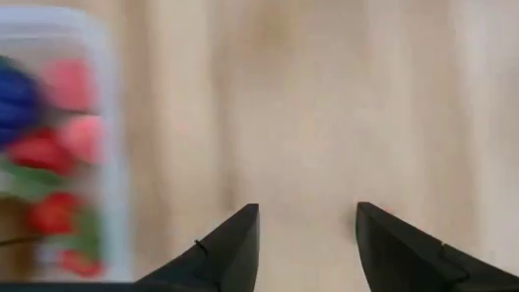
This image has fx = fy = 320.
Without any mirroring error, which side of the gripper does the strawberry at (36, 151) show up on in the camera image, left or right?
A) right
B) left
B) left
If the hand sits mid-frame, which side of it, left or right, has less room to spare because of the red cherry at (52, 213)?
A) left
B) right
A) left
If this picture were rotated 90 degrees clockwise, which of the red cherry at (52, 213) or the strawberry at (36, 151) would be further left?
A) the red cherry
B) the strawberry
A) the red cherry
